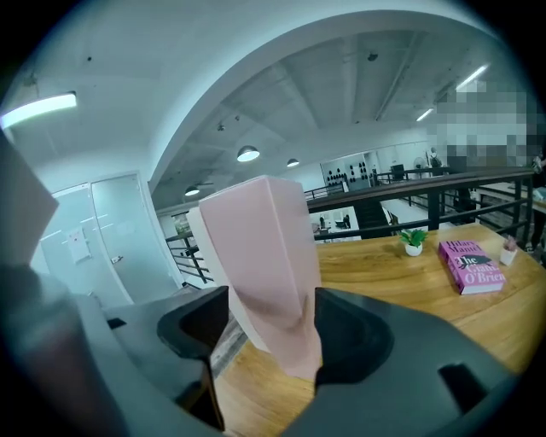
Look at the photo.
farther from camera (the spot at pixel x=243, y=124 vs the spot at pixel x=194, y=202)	spot at pixel x=194, y=202
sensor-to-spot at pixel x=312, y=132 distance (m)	4.96
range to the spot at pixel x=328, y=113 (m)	3.56
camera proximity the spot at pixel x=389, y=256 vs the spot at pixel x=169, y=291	spot at pixel x=389, y=256
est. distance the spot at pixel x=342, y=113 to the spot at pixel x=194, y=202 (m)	6.94
